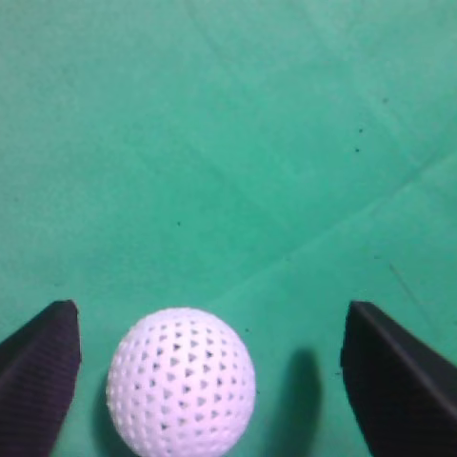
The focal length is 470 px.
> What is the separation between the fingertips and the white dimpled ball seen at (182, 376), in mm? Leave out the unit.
14
